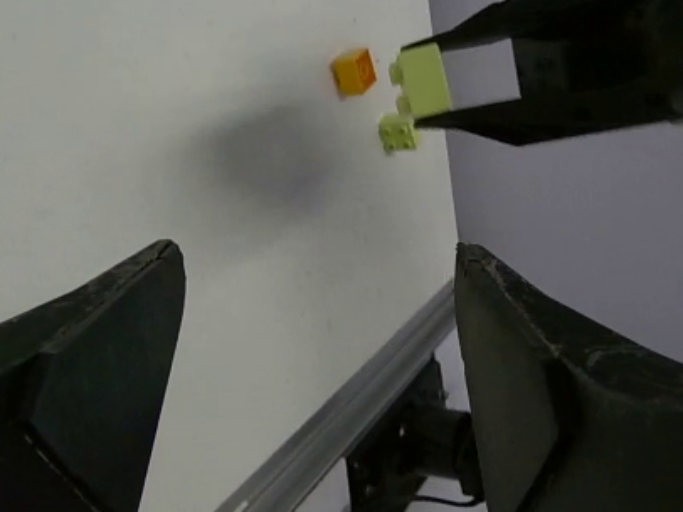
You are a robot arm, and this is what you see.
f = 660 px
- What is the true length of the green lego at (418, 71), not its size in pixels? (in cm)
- Roughly 3.2 centimetres.
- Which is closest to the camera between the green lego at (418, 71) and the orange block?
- The green lego.
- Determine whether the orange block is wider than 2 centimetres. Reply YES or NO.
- YES.
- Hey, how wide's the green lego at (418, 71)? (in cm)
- Roughly 2.2 centimetres.
